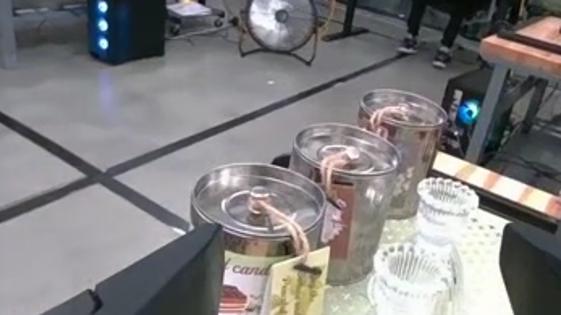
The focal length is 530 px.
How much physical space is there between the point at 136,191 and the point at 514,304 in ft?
7.605

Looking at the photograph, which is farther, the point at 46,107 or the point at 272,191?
the point at 46,107

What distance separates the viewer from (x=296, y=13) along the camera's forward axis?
12.078 feet

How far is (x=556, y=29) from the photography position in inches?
75.79

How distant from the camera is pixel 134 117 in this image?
300.0 centimetres

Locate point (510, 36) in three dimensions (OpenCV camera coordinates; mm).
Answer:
(823, -435, 1817)

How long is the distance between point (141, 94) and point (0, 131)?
2.834 feet

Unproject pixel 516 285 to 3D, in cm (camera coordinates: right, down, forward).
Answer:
(4.5, 2.4, 9.6)

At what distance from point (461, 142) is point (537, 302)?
7.004 feet

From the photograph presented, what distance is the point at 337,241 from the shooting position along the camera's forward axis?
333 mm

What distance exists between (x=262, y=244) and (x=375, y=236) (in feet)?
0.407

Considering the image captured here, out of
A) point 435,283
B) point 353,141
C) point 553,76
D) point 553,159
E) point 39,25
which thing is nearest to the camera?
point 435,283

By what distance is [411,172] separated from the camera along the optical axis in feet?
1.400

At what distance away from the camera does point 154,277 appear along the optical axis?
0.080 m

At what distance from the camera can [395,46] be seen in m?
4.864

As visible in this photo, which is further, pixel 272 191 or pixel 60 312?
pixel 272 191

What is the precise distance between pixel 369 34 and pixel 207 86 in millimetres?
2174

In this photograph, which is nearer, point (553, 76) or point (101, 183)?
point (553, 76)

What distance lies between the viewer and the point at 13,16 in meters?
3.506

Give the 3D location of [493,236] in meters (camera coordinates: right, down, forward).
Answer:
(0.183, 0.068, 0.436)

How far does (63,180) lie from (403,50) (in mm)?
3172

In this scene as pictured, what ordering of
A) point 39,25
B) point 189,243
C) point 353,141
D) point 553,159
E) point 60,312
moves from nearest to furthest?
point 60,312 < point 189,243 < point 353,141 < point 553,159 < point 39,25

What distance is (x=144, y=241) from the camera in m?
1.999
